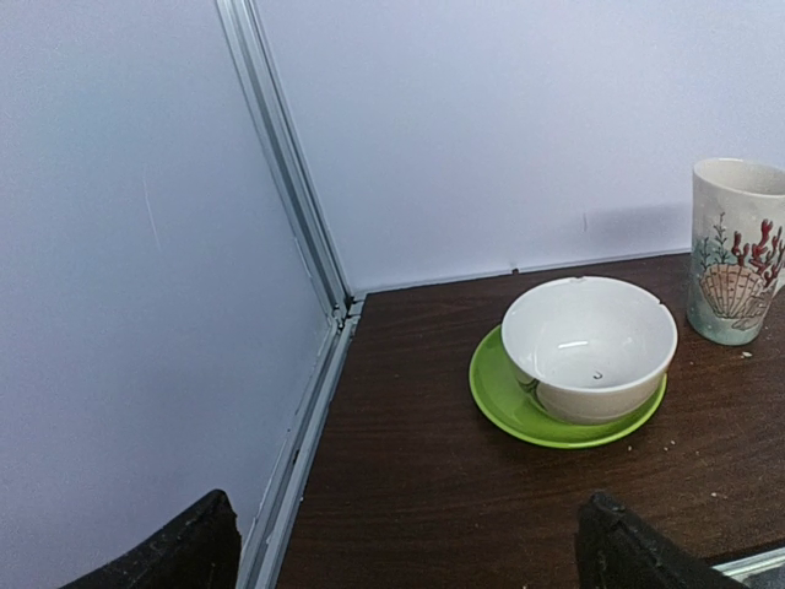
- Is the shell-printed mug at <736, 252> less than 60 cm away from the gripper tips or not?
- Yep.
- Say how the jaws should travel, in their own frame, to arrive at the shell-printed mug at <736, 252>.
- It's 24.0 cm right, 2.8 cm up and 16.6 cm forward.
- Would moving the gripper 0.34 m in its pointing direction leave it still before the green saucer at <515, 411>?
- Nope.
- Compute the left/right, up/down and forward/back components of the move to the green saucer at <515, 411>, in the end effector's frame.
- The TCP reaches the green saucer at <515, 411> after a tool-frame translation of 7.7 cm right, 9.5 cm down and 16.1 cm forward.
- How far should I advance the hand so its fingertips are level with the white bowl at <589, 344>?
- About 19.3 cm.
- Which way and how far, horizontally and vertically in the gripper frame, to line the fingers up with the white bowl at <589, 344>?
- In the gripper's own frame, pointing the fingers straight at the white bowl at <589, 344> calls for a shift of 13.9 cm right and 5.9 cm down.
